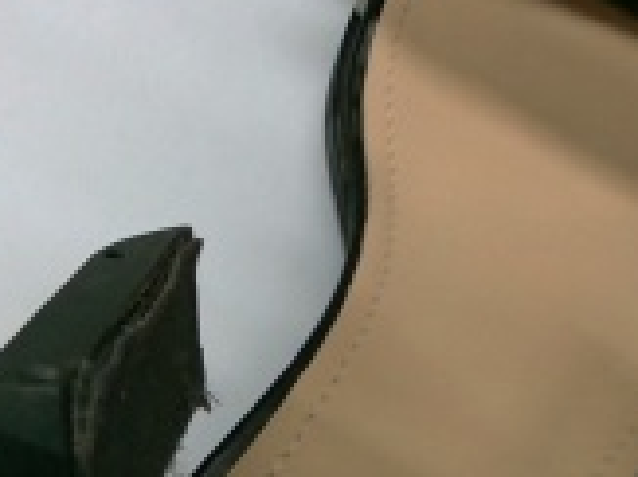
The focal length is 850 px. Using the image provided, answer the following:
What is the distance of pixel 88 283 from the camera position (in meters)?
0.083

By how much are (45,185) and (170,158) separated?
0.024 metres

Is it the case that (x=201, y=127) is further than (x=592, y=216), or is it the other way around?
(x=201, y=127)

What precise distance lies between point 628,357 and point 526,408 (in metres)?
0.016

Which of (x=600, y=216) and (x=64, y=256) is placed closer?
(x=600, y=216)

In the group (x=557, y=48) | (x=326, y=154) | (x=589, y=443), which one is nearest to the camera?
(x=589, y=443)

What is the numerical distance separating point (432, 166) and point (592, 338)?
0.035m

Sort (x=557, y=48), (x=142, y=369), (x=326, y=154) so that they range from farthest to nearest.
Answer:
1. (x=326, y=154)
2. (x=557, y=48)
3. (x=142, y=369)

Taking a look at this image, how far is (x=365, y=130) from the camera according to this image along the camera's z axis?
0.131 meters

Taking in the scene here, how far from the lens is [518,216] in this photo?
121 mm

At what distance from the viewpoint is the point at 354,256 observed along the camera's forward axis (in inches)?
5.00

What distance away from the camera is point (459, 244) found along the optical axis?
0.121 meters

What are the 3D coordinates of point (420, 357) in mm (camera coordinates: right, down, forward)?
(14, 16, 116)

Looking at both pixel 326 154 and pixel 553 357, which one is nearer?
pixel 553 357

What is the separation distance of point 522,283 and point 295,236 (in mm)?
47

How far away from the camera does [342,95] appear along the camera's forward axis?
5.70 inches

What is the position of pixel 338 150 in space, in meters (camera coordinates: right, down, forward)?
(0.004, -0.015, 0.146)

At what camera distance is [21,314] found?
15.3 centimetres

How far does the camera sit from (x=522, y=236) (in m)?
0.120

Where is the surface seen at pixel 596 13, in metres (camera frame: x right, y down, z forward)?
(0.045, -0.036, 0.133)

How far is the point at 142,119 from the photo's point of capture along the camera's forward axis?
163mm
